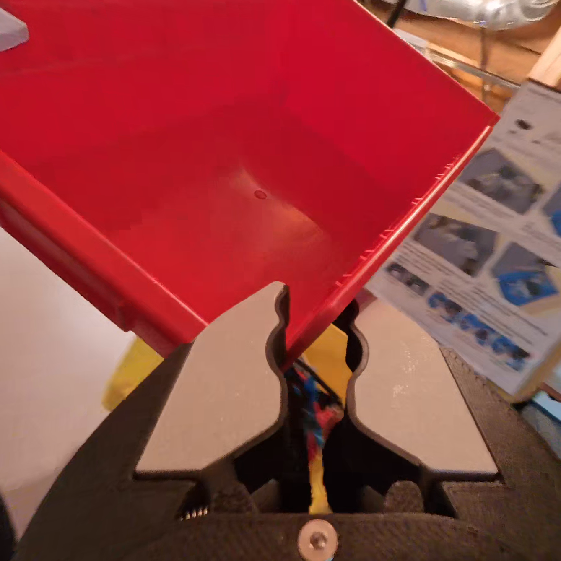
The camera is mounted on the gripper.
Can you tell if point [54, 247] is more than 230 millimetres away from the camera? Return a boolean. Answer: False
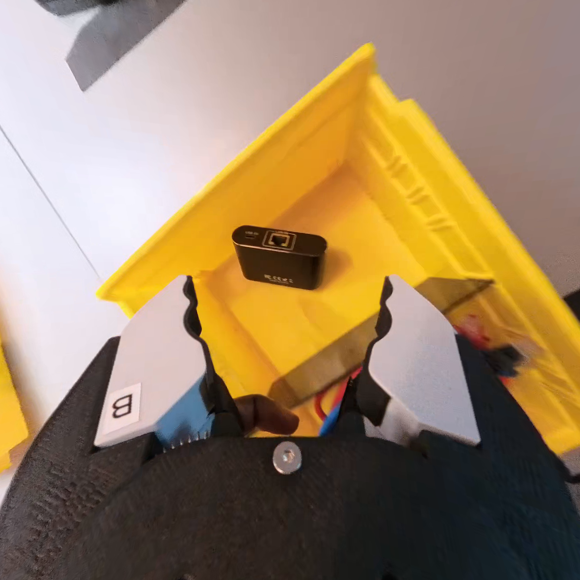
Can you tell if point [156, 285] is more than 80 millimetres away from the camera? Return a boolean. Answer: True
